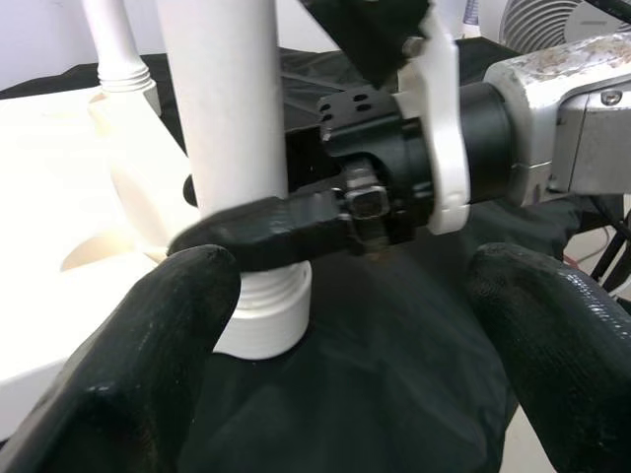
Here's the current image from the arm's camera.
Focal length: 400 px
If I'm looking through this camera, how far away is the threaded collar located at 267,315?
0.195 metres, roughly.
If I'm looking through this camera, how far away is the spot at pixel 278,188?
0.156 metres, roughly.
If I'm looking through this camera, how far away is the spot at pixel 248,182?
0.148 metres, roughly.
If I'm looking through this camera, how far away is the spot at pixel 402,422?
0.192 metres, roughly.
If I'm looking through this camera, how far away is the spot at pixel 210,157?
0.144 metres, roughly.
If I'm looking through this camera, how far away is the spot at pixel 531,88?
0.130 metres, roughly.
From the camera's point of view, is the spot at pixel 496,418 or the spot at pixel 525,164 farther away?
The spot at pixel 496,418 is the more distant one.
